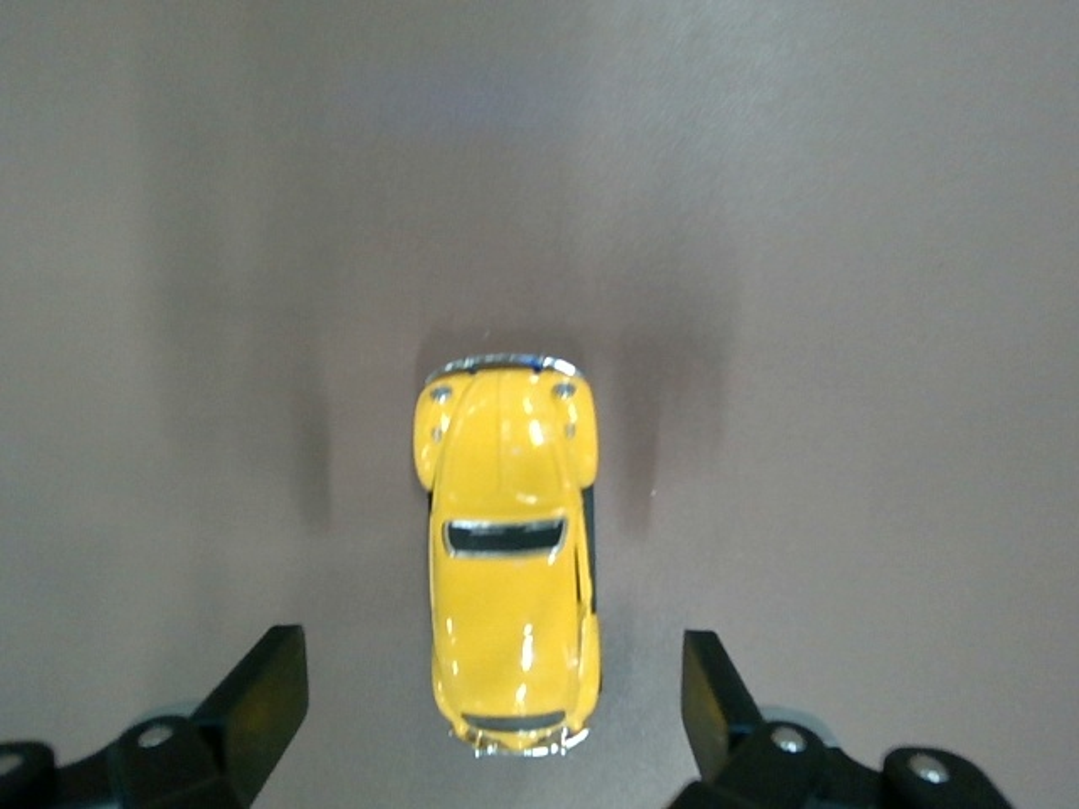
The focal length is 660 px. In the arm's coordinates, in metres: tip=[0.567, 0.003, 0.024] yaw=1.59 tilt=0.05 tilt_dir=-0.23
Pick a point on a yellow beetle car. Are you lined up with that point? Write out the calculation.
Yellow beetle car: at (503, 430)
Where the gripper would land: (500, 644)
Gap right in the picture ≈ 0.001 m
Gap up in the picture ≈ 0.056 m
Picture right, in the arm's axes = (cos(yaw), sin(yaw)) = (cos(1.59), sin(1.59)) = (-0.019, 1.000)
Picture up, in the arm's axes = (-sin(yaw), cos(yaw)) = (-1.000, -0.019)
Move = gap right × picture right + gap up × picture up = 0.001 × (-0.019, 1.000) + 0.056 × (-1.000, -0.019) = (-0.056, 0.000) m
New position = tip + move = (0.567, 0.003) + (-0.056, 0.000) = (0.511, 0.003) m
Length of the move = √((-0.056)² + 0.000²) = 0.056 m
Lined up (within 0.02 m)? 0.056 ≥ 0.02, so no
